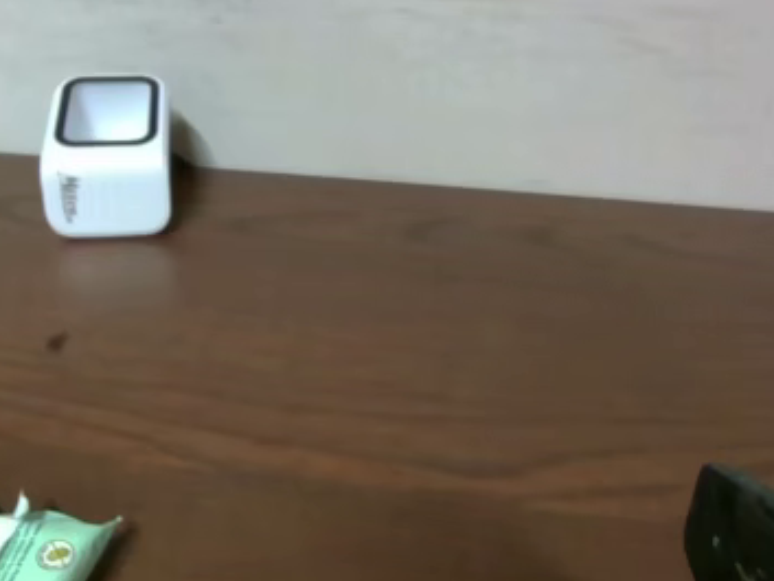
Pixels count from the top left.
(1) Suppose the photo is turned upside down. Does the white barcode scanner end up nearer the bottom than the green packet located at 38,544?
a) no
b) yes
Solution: b
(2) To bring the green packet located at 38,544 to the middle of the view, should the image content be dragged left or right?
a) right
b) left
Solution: a
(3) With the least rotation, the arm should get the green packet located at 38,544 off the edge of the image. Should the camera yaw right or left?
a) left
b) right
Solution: b
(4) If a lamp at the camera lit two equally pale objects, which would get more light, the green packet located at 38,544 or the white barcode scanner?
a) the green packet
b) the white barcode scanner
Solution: a
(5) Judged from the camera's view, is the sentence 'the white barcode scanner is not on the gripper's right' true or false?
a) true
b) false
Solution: a
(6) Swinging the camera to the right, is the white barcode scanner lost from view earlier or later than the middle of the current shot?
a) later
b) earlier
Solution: b
